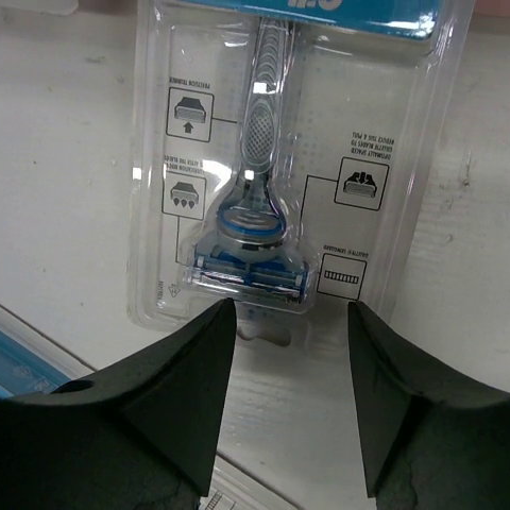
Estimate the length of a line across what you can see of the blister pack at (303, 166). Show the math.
True size: about 11.6 cm
Edge pixels: (134, 161), (429, 171)
Apparent size = sqrt((429 - 134)^2 + (171 - 161)^2) = 295 px
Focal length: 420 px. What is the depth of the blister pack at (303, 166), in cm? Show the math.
Depth = focal length * true size / apparent size = 420 * 11.6 / 295 = 16.5 cm
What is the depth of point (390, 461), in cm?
7.5
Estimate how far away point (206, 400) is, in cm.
10.9
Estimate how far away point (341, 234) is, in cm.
16.2
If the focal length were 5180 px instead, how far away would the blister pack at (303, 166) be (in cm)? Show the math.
Depth = focal length * true size / apparent size = 5180 * 11.6 / 295 = 203.7 cm
